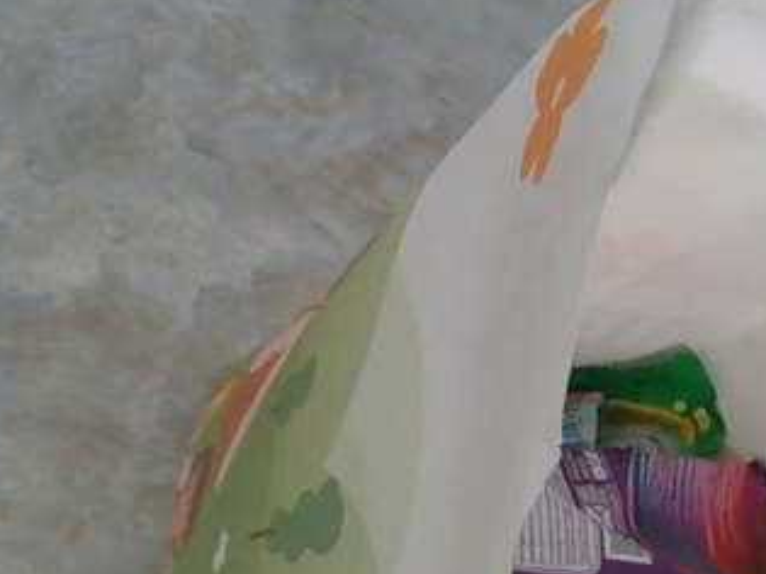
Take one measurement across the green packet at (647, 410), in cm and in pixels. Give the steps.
Actual size ~ 3.3 cm
Edge pixels: (598, 421), (715, 396)
Apparent size = sqrt((715 - 598)**2 + (421 - 396)**2) = 120 px
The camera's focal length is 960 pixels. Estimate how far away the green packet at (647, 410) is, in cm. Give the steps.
Depth = focal length * actual size / apparent size = 960 * 3.3 / 120 = 26.4 cm
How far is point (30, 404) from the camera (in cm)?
31.1
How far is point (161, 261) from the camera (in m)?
0.344
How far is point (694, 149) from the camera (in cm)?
18.2
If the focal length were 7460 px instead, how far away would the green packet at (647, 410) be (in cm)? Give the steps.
Depth = focal length * actual size / apparent size = 7460 * 3.3 / 120 = 205.2 cm
